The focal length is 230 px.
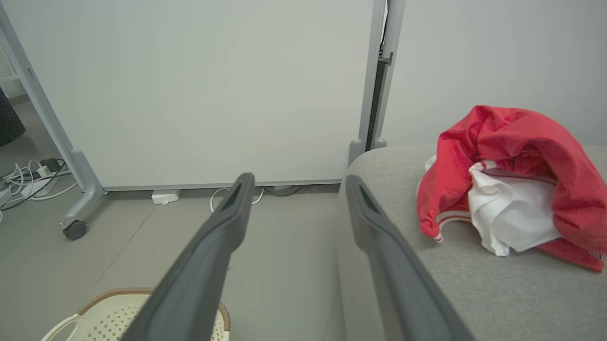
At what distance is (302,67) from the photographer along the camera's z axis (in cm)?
63.4

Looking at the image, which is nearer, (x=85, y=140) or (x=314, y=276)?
(x=314, y=276)

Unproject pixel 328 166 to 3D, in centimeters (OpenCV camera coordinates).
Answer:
(9.5, -1.2, 81.5)

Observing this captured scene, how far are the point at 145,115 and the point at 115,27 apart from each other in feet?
0.79

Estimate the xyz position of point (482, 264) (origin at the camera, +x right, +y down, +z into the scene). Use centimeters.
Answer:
(18.5, 9.8, 23.1)

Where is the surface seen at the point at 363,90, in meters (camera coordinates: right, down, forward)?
(0.181, -0.230, 0.673)

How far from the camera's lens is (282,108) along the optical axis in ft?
2.29

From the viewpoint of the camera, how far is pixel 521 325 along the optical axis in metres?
0.18

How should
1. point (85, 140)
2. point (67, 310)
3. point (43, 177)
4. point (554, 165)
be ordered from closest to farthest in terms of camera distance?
point (554, 165) < point (67, 310) < point (85, 140) < point (43, 177)

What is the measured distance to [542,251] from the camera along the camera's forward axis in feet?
0.76

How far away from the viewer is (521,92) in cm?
67.0

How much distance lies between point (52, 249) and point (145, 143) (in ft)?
1.47

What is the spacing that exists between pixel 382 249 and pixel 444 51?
2.417ft

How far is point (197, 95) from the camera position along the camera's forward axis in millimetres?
670

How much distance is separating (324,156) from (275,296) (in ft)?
1.46

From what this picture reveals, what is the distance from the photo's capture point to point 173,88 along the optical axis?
0.66m

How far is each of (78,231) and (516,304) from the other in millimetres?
1077

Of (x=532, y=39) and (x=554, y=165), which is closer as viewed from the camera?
(x=554, y=165)

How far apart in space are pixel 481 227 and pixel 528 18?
68.8 cm

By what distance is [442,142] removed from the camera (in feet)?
0.96

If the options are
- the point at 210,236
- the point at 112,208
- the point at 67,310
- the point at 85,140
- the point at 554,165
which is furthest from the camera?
the point at 112,208

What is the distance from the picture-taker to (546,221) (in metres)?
0.21

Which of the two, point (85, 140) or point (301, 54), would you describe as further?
point (85, 140)
